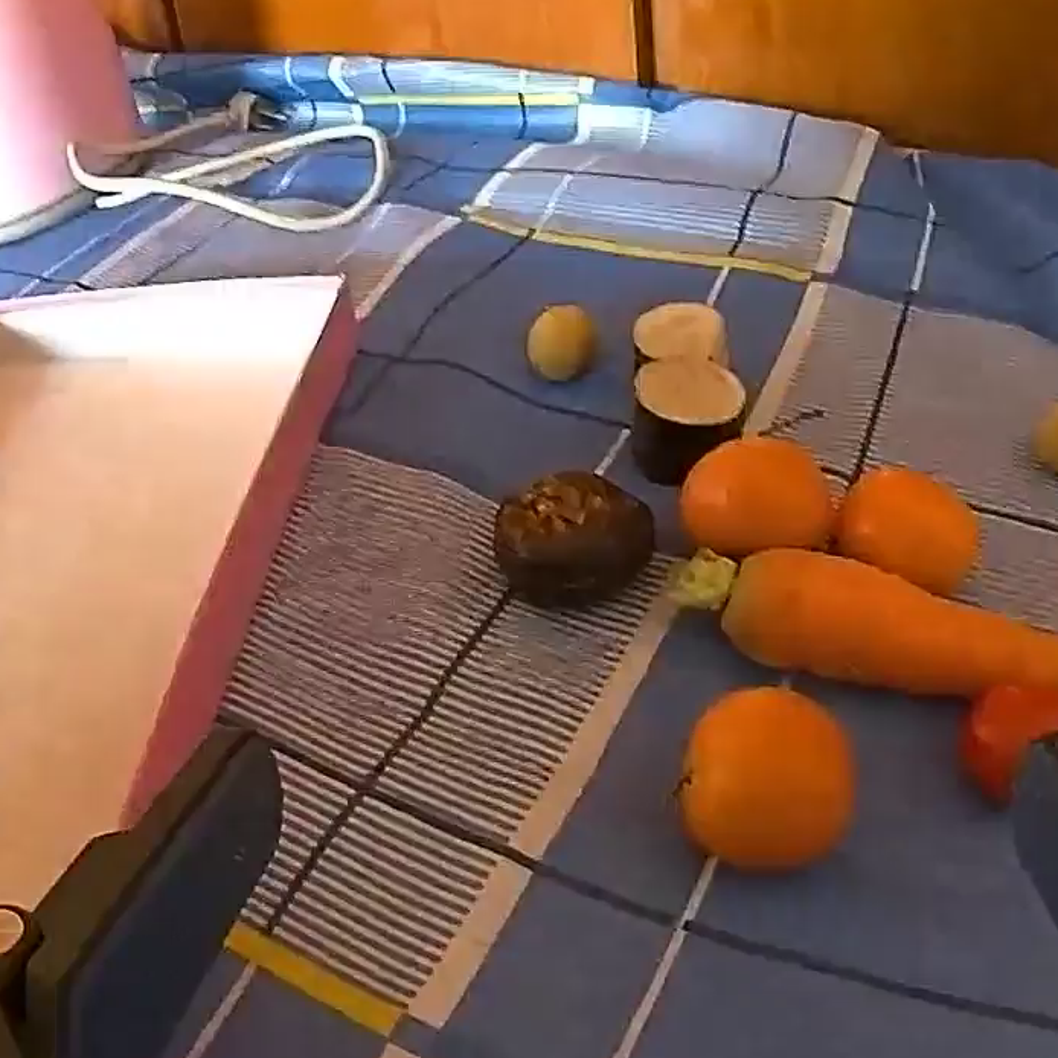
How wide must the gripper open to fit around the dark wrinkled fruit near 575,537? A rough figure will do.
About 4 cm
What's the 3D distance the red tomato near 1008,715 to the carrot near 796,612? A rough figure will do.
About 6 cm
How far from the camera would you say the dark wrinkled fruit near 575,537 is? A rough figure will do.
About 25 cm
